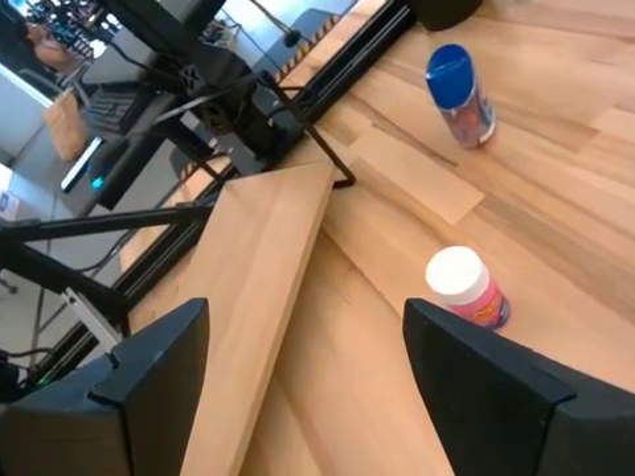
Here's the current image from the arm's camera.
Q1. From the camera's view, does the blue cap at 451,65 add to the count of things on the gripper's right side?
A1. yes

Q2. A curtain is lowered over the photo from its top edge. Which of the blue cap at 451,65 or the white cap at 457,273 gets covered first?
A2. the blue cap

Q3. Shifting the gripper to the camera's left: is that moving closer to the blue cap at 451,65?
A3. no

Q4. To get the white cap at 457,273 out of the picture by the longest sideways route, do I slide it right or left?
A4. left

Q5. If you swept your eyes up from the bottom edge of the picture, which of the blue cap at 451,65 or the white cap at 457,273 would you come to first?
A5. the white cap

